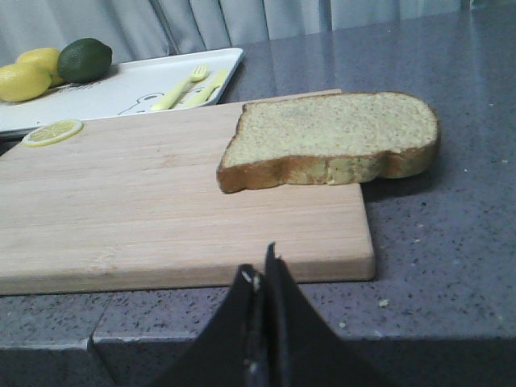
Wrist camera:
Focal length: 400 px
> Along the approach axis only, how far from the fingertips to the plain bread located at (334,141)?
About 16 cm.
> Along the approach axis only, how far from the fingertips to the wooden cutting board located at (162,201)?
About 15 cm.
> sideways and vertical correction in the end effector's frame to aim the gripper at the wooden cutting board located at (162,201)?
7 cm left / 3 cm down.
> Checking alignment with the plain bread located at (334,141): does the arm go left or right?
Right.
